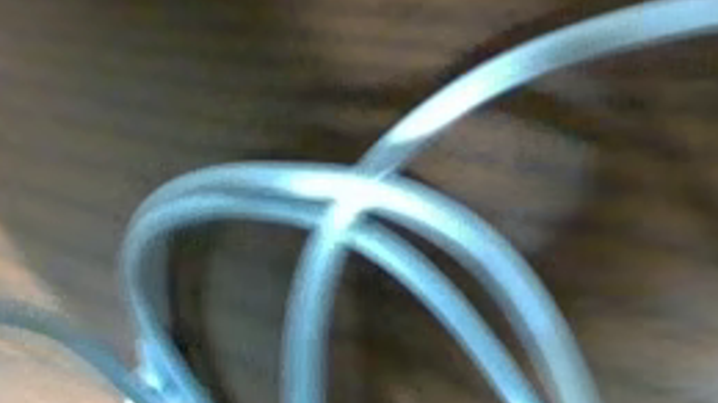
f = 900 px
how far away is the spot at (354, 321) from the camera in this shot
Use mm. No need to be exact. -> 113 millimetres
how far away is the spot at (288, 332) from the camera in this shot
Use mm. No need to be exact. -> 121 millimetres
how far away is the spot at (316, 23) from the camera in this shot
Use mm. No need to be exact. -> 101 millimetres
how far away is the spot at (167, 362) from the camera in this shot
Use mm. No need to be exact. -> 140 millimetres
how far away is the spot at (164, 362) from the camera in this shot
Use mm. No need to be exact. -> 140 millimetres
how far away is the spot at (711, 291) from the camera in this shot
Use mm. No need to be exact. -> 80 millimetres
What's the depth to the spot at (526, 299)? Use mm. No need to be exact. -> 94 millimetres
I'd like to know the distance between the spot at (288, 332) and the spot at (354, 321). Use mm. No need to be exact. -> 13 millimetres
